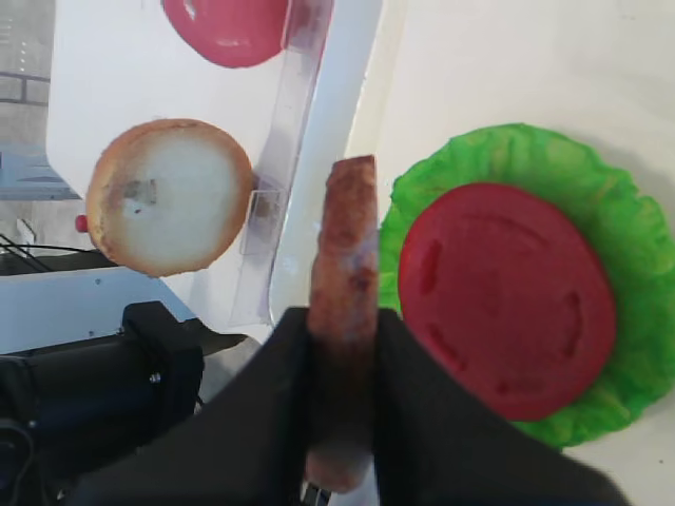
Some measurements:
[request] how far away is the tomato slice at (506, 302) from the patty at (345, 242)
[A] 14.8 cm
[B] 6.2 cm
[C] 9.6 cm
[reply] [C]
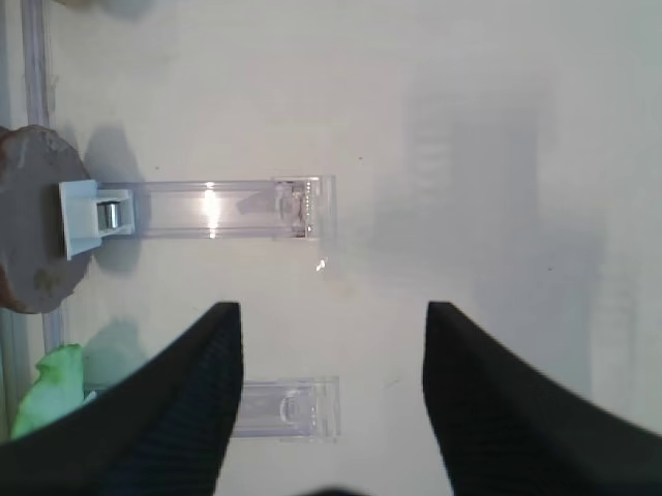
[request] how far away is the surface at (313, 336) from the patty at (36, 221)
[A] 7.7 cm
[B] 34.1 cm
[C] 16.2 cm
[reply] [C]
